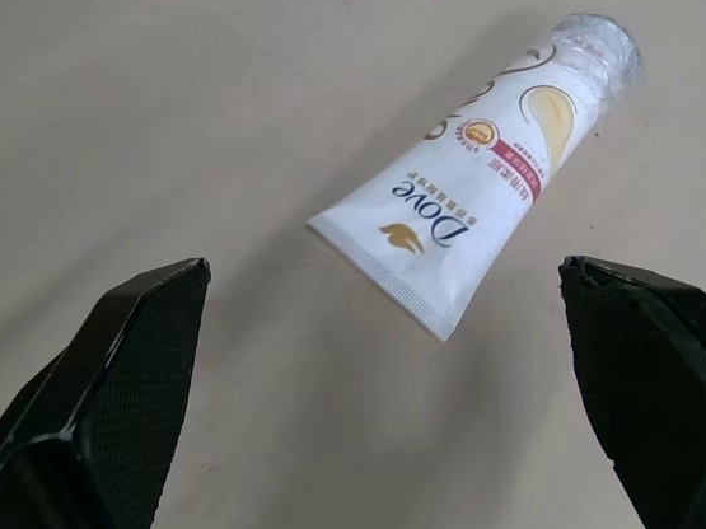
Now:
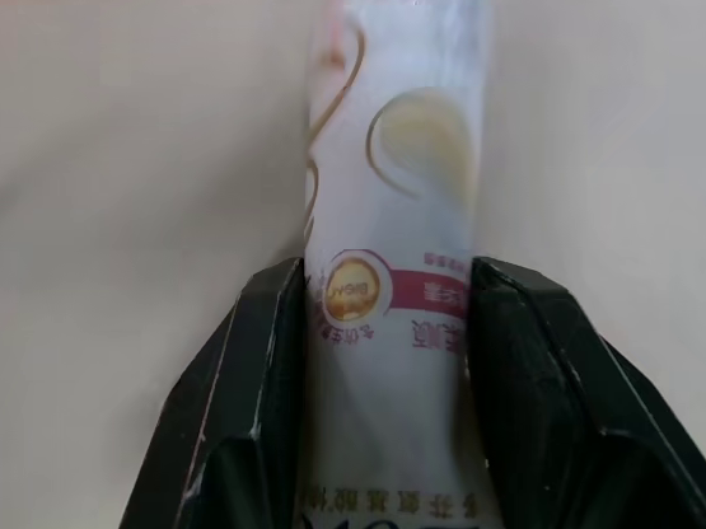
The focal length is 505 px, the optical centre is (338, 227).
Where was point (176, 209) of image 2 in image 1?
[179, 37]
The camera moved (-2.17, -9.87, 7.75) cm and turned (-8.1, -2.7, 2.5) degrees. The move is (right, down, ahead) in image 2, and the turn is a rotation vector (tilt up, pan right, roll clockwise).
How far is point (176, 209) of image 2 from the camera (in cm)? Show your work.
In image 1: (179, 37)
Lens distortion: small
Without the rotation = (179, 37) rotated by (8.1, 2.7, -2.5) degrees = (185, -39)
Disparity in y = -39 - 209 = -248 px
Pixels from centre = -39 - 227 = -266 px
Depth = (focal length * move down - pixels from centre * move ahead) / disparity = (505 * (-9.87) - (-266) * 7.75) / (-248) = (-4984.35 - (-2061.5)) / (-248) = -2922.85 / (-248) = 11.8 cm
